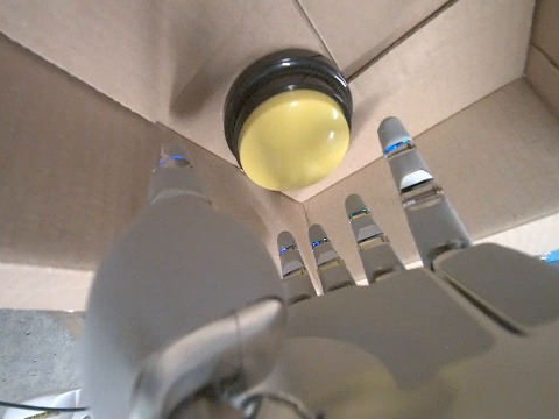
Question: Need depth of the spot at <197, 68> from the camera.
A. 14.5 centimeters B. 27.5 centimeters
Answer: A

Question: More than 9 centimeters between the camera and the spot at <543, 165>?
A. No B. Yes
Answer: B

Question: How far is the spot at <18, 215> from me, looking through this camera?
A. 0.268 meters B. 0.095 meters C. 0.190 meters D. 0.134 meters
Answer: B

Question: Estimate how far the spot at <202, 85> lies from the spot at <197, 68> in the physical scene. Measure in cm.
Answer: 1.1 centimeters

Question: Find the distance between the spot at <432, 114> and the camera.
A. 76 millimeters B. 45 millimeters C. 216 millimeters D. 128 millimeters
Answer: C

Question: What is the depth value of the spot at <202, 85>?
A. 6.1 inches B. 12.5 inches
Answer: A

